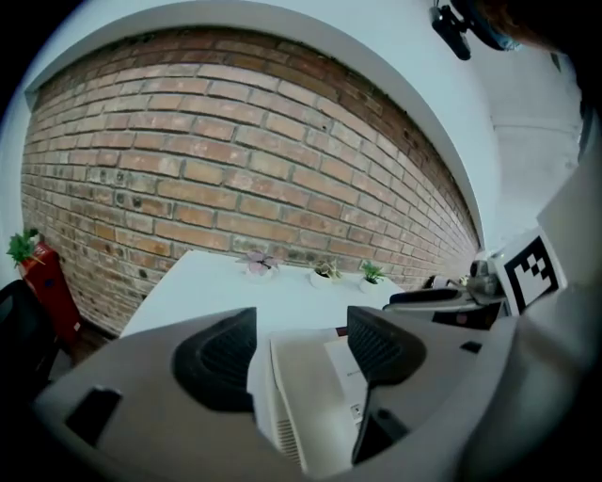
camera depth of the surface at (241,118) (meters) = 0.277
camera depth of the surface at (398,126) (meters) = 0.397
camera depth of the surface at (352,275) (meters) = 0.521
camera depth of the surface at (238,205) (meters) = 0.348
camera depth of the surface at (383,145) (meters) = 0.408
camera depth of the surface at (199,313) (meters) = 0.185
